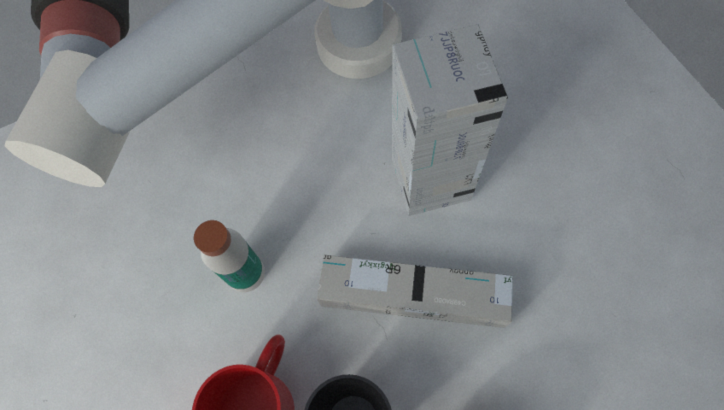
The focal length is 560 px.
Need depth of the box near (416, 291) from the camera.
554 mm
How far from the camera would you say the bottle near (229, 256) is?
507 mm
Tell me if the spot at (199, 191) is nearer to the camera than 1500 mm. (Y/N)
Y
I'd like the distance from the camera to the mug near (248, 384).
562 mm
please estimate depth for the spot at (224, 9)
434 mm
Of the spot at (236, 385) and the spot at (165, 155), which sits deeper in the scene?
the spot at (165, 155)
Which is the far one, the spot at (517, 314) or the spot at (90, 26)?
the spot at (517, 314)
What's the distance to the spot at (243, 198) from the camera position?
642 mm
